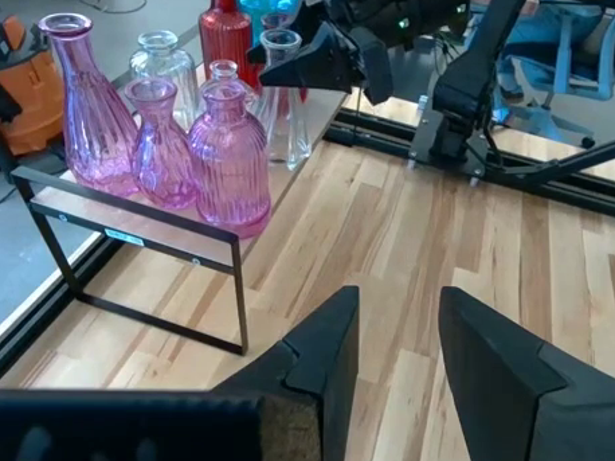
Work out how much the end effector should move sideways and vertically to point at the ribbed pink vase seen at (226, 133). Answer in millimetres. Answer in JSON. Positive means right and down.
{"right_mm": -116, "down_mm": -13}
How much reach is still needed along the approach axis to get level with the ribbed pink vase seen at (226, 133) (millimetres)? Answer in JSON.
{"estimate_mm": 235}
